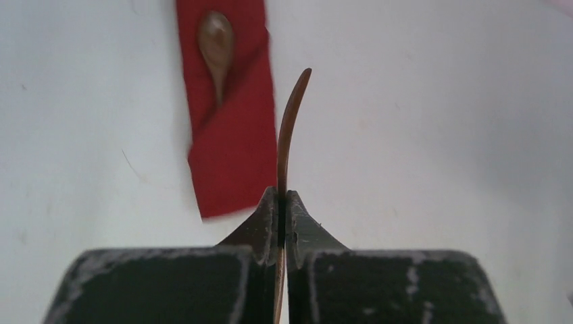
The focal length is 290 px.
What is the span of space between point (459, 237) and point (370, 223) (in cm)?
14.7

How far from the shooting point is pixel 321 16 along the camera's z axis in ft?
1.129

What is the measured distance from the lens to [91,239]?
0.865 feet

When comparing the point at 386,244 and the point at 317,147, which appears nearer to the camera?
the point at 317,147

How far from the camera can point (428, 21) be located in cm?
39.5

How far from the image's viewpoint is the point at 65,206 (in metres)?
0.258

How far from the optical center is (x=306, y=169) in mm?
331

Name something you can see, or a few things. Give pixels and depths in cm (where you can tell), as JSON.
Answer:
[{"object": "matching fork", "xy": [286, 129]}, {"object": "desk", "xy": [440, 135], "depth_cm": 39.4}, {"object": "brown wooden spoon", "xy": [217, 44], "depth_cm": 27.5}, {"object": "case", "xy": [232, 149], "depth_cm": 28.0}]

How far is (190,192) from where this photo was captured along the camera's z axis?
11.48 inches

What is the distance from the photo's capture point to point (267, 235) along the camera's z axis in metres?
0.088

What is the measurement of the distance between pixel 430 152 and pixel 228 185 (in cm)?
27.3

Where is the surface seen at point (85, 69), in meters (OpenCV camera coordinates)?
(-0.188, -0.087, 0.266)

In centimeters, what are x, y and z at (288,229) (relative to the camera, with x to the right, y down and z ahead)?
(0.0, 2.2, 9.6)

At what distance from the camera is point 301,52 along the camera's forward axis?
334 mm

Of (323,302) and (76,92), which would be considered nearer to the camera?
(323,302)

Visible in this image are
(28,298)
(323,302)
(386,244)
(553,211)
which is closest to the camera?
(323,302)

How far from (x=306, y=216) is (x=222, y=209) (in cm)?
18.7
